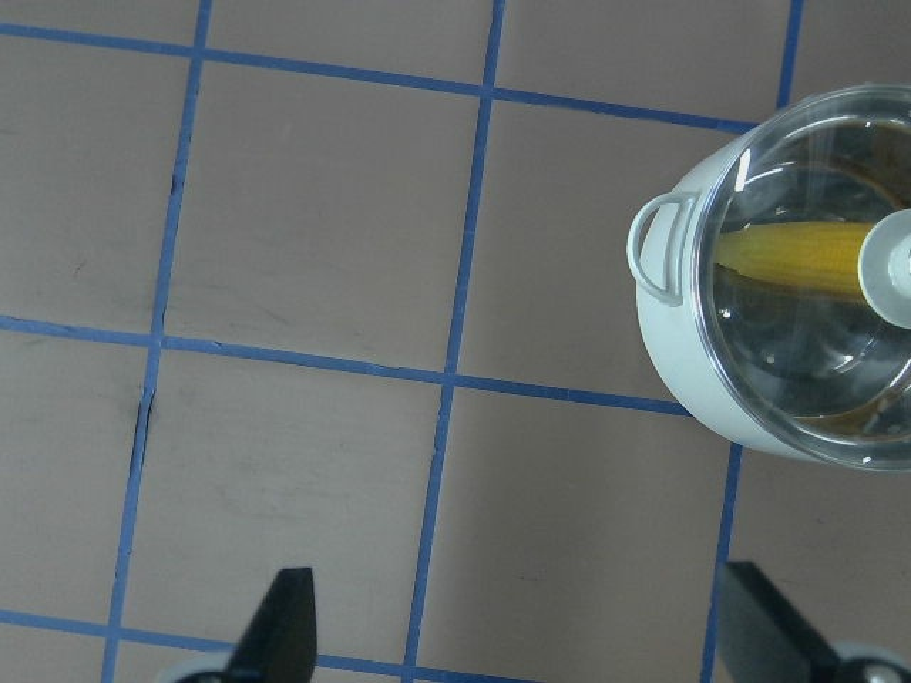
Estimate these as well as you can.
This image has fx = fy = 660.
the pot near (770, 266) lateral displacement from the jaws ... 8.1 in to the right
approach-axis distance from the jaw tips to the corn ... 11.9 in
alignment offset from the gripper's centerline to the corn ... 9.1 in to the right / 3.4 in up
Up/down to aim the jaws at the pot (camera frame) ... up
remaining TCP advance to the pot ... 12.3 in
